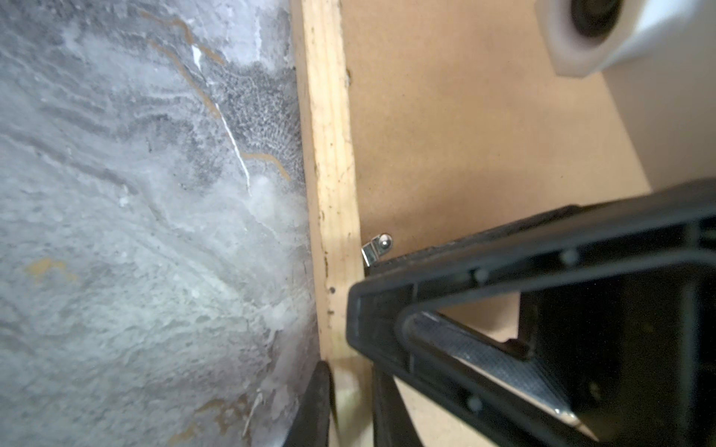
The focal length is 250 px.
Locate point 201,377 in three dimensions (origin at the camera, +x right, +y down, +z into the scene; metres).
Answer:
(-0.054, 0.050, 0.090)

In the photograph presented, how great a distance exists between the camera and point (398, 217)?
11.0 cm

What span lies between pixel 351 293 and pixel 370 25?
107 mm

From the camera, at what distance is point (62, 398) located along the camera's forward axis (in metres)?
0.077

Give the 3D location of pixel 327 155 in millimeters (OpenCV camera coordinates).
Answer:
(-8, -23, 84)

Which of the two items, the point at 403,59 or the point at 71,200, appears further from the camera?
the point at 403,59

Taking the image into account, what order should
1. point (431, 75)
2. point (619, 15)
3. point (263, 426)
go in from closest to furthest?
point (619, 15), point (263, 426), point (431, 75)

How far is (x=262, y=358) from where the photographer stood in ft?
0.318

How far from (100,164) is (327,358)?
0.095m

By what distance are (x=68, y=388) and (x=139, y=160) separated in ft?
0.232

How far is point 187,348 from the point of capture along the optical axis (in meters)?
0.089

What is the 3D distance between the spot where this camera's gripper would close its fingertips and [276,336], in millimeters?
31

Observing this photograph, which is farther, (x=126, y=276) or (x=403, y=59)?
(x=403, y=59)

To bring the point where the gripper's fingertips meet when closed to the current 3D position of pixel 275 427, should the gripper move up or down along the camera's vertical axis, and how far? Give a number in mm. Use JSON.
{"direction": "down", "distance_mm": 22}

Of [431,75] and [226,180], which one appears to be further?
[431,75]

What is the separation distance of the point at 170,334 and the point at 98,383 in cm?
2.3

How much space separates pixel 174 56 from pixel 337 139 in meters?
0.065

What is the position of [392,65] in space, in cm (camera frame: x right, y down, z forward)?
(1.8, -6.8, 11.1)

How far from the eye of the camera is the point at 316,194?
84mm

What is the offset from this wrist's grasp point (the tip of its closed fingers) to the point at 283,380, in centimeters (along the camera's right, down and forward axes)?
(-2.6, 0.5, 0.5)

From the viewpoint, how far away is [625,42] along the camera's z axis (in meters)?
0.069

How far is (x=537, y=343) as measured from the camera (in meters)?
0.088

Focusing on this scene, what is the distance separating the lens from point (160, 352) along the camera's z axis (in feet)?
0.282

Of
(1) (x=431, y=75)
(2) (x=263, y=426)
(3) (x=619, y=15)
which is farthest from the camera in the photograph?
(1) (x=431, y=75)

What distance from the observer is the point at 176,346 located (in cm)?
8.8

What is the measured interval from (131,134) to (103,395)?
0.080 metres

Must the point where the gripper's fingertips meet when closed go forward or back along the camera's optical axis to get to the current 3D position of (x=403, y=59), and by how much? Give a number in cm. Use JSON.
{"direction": "forward", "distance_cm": 1.9}
